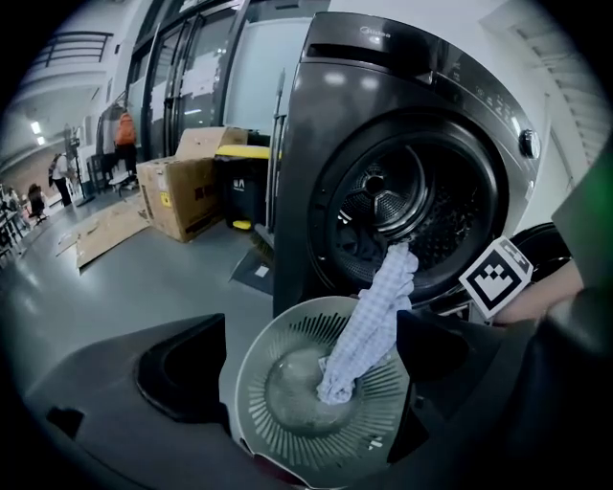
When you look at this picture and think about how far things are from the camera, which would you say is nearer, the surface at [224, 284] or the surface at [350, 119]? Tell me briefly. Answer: Closer: the surface at [350, 119]
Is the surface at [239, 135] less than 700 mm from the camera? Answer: No.
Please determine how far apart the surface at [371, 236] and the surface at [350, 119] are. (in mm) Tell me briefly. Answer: About 329 mm, straight-line.
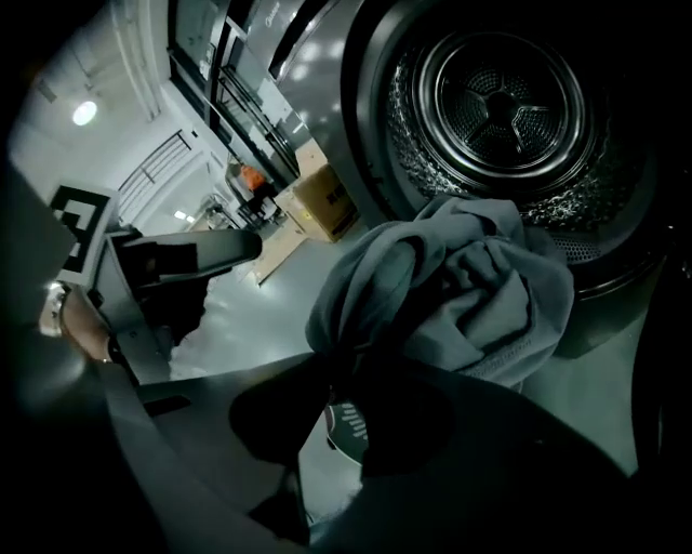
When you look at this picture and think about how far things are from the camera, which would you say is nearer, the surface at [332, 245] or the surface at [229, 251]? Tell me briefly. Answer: Closer: the surface at [229, 251]
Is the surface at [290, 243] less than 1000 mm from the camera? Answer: No.
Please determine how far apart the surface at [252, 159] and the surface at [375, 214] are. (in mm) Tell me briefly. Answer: About 3324 mm, straight-line.
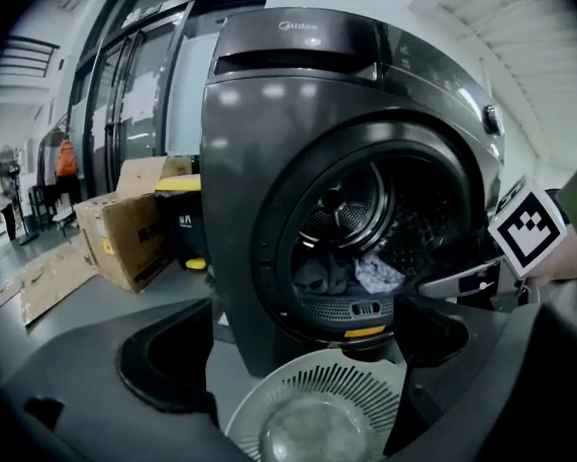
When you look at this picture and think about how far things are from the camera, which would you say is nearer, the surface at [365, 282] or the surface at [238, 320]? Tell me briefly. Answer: Closer: the surface at [238, 320]
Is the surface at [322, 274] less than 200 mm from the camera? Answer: No.
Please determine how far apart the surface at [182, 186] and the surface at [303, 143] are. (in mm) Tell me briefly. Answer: About 725 mm, straight-line.
